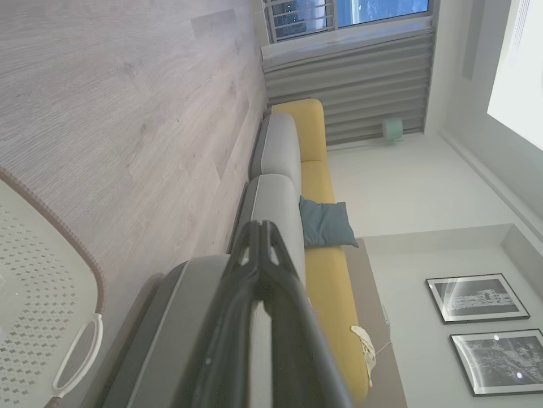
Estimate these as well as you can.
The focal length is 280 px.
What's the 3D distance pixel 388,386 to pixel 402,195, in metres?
1.82 m.
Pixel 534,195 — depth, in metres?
2.34 m.
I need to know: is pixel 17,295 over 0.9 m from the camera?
Nope.
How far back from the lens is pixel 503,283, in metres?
2.22 m.
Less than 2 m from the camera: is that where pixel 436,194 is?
Nope.
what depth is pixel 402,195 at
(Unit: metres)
2.83 m.
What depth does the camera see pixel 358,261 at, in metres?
2.23 m.
